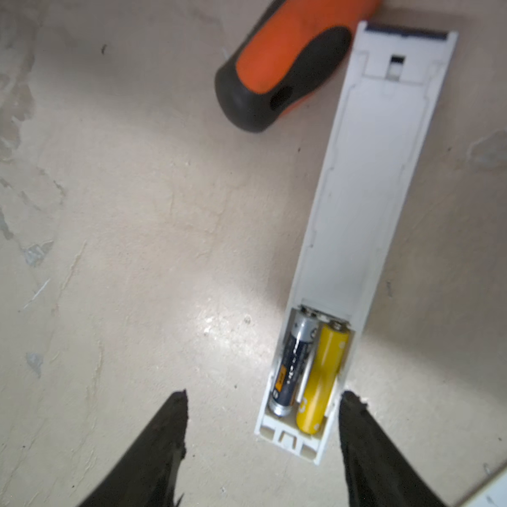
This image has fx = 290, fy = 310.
Someone sharing the camera's viewpoint is told to glance toward the remote control. With 12 o'clock straight ahead, should they glance nearer 3 o'clock or 9 o'clock?
3 o'clock

Gust hitting the remote control on its centre-facing side: would it move left or right in the photo?
Right

Reading the picture upward from its lower edge, which comes last, the remote control or the batteries?
The remote control

